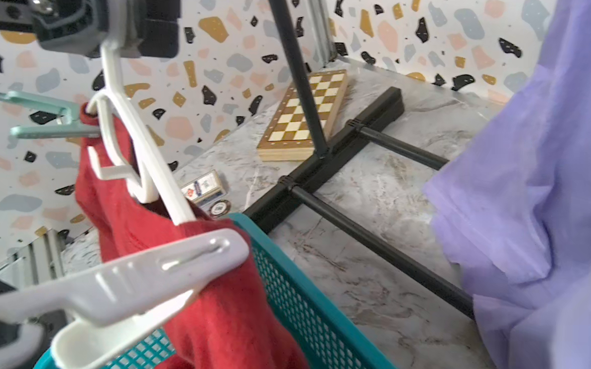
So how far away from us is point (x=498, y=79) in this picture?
Roughly 22.8 inches from the viewpoint.
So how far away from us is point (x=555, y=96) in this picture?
Roughly 9.4 inches from the viewpoint.
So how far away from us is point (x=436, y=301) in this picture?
Roughly 14.5 inches from the viewpoint.
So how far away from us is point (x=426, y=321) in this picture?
Roughly 14.0 inches from the viewpoint.
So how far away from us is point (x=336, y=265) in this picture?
Roughly 17.5 inches from the viewpoint.
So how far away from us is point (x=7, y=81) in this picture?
Roughly 24.2 inches from the viewpoint.
